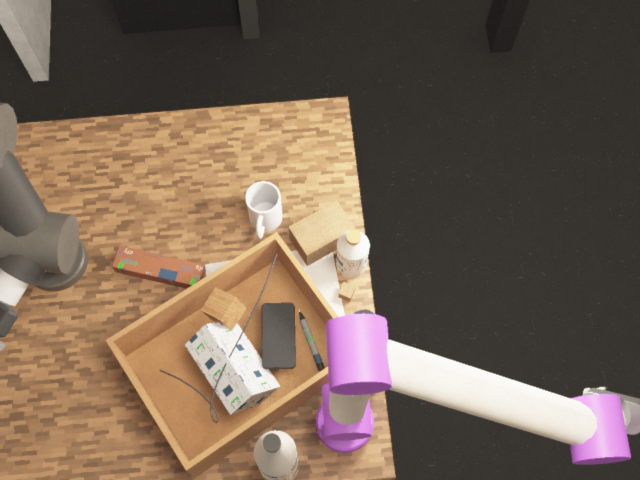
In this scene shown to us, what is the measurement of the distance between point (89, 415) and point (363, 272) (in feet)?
2.10

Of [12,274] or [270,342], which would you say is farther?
[270,342]

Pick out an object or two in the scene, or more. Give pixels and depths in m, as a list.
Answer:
- block [223,308]: 1.667 m
- box [319,232]: 1.783 m

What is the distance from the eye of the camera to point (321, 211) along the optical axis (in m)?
1.80

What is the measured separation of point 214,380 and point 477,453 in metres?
1.20

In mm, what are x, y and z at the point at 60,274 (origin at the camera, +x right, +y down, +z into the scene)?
(-549, 73, 1782)

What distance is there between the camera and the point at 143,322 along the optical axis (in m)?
1.65

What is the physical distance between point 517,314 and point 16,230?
174.9 centimetres

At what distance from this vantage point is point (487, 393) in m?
1.22

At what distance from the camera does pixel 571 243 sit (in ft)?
9.21

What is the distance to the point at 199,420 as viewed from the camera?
1698mm

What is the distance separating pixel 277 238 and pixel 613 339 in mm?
1439

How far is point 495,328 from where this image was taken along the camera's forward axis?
2.70 metres

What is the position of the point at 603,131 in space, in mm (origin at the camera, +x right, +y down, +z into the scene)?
(998, -382, 2968)

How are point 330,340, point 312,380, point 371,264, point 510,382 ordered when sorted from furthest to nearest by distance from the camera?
point 371,264 → point 312,380 → point 510,382 → point 330,340

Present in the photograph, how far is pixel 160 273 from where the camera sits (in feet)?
5.84

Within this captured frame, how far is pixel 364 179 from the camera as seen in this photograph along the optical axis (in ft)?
9.50

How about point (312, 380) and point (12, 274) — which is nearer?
point (12, 274)
